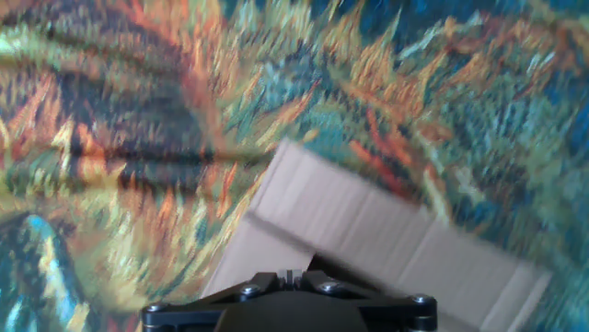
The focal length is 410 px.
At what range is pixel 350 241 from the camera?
283 millimetres

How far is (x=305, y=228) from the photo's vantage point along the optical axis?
0.286 m

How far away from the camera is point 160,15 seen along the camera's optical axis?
1.428 ft

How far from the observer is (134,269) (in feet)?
1.400

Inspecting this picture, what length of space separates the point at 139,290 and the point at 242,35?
0.926ft

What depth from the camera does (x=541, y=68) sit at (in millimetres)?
437

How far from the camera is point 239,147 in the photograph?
1.416 ft

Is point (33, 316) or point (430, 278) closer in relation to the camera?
point (430, 278)

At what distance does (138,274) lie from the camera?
0.427 metres

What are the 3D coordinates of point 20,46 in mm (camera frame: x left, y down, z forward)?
(282, -118, 425)

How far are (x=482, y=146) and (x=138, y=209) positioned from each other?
36.2 cm

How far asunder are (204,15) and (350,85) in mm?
169

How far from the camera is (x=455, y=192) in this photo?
0.431m

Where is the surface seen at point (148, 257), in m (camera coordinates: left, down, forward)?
(0.153, 0.098, 0.427)

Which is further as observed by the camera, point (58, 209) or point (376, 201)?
point (58, 209)

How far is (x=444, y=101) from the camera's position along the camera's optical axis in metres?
0.435

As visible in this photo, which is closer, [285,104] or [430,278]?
[430,278]

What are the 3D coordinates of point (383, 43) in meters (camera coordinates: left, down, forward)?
(-0.090, -0.124, 0.437)

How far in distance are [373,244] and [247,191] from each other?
17.9 centimetres

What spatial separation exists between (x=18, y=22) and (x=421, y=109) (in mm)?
425

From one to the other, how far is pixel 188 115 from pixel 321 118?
13.9 cm
